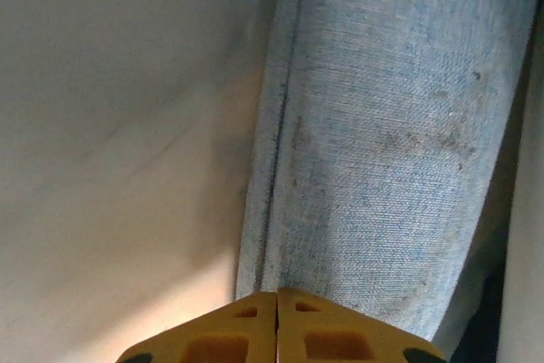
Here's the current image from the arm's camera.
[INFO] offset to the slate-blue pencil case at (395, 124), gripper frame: 3 cm to the right, 4 cm up and 2 cm forward.
